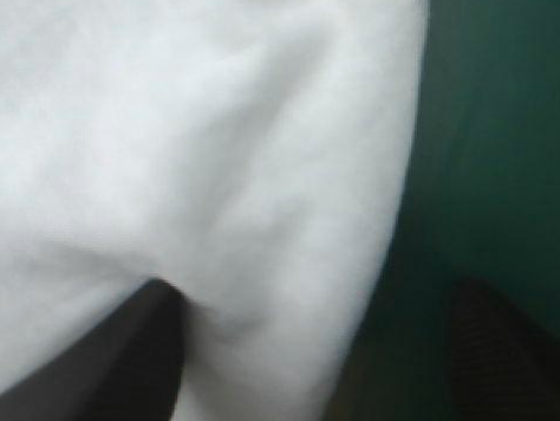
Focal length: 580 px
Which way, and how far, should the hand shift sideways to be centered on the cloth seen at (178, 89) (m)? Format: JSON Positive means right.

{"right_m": -0.026}

